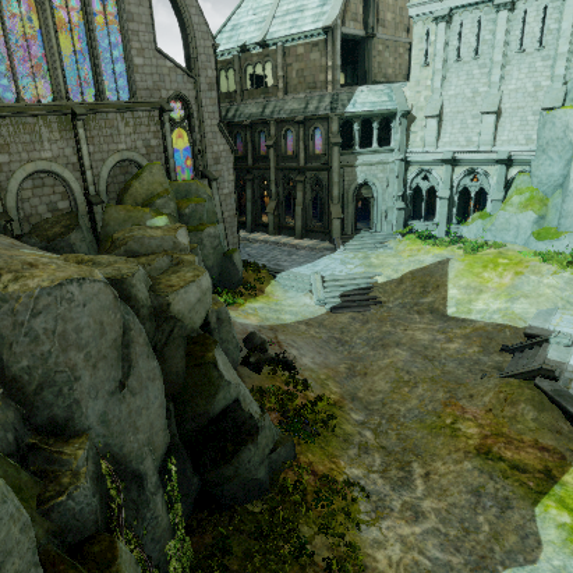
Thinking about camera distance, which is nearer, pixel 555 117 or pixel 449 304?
pixel 449 304

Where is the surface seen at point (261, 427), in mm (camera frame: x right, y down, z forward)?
(-791, 4035, 12809)

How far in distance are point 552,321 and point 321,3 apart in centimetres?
2560

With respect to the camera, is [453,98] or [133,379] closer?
[133,379]

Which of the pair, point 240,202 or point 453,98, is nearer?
point 453,98

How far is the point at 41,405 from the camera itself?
24.5ft

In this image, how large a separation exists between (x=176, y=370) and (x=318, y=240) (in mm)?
25040

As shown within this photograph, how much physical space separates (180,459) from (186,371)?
7.35 feet

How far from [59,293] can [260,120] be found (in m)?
30.7

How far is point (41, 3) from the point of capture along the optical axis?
1955cm

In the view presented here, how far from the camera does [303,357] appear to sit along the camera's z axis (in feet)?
66.9

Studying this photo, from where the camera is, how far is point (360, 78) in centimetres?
3492

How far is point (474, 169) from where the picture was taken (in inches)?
1223

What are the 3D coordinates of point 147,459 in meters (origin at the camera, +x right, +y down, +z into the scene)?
(-3.03, 3.71, 9.27)

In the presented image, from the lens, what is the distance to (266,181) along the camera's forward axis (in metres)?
36.5

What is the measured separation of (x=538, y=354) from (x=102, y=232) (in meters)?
20.0

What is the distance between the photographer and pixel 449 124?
31.0 meters

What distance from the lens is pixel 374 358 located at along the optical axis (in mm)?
20905

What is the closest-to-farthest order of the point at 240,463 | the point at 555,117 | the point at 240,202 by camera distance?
the point at 240,463
the point at 555,117
the point at 240,202

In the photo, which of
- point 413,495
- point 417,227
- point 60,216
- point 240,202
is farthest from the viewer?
point 240,202

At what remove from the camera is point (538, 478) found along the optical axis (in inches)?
546

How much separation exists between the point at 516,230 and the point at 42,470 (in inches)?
1130

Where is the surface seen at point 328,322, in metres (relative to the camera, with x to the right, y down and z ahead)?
(2.08, 1.93, 24.33)
